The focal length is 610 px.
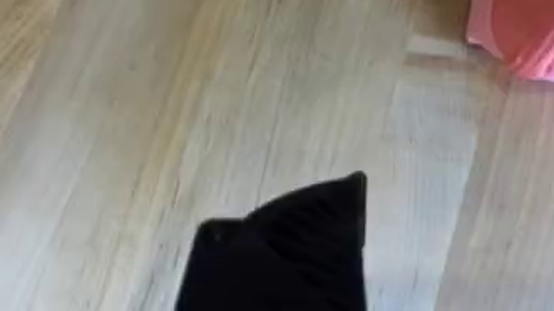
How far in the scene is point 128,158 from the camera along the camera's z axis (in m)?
0.318

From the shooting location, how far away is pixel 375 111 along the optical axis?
30.0 centimetres

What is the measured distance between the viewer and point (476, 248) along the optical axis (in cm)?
27.6

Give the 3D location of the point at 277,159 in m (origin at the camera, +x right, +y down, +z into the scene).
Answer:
(0.001, 0.002, 0.304)

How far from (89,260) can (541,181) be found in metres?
0.220

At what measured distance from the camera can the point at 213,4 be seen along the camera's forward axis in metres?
0.330

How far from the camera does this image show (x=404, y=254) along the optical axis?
11.07 inches

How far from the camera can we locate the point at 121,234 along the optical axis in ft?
1.014

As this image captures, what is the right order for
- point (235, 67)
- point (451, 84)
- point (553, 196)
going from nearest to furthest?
point (553, 196)
point (451, 84)
point (235, 67)

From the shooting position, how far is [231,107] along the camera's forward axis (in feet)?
1.031

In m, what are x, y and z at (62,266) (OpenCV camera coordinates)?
(-0.101, 0.053, 0.311)

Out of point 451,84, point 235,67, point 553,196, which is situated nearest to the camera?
point 553,196

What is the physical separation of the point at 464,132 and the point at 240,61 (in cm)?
12.0

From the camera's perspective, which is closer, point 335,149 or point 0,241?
point 335,149

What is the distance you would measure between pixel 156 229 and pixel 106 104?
0.233 feet

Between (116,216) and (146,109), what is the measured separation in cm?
5.5

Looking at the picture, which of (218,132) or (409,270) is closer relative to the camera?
(409,270)

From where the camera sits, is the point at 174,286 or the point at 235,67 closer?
the point at 174,286

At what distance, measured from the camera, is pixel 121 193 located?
314 millimetres

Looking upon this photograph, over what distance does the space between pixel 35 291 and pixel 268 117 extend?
0.138m

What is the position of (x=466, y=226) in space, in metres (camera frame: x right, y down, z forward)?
(0.089, 0.034, 0.279)

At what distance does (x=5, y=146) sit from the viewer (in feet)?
1.086

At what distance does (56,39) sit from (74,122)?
0.048 meters
